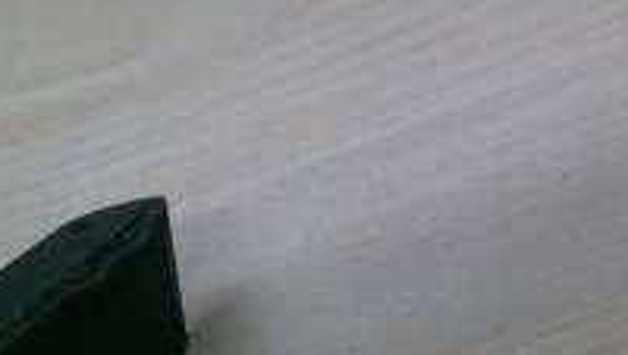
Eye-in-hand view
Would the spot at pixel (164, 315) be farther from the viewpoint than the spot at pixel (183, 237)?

No.

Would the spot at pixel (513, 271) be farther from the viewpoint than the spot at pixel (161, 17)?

No.

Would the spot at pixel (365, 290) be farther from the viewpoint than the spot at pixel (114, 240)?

Yes.

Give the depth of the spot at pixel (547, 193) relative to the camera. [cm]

Somewhere near 10.4 cm.

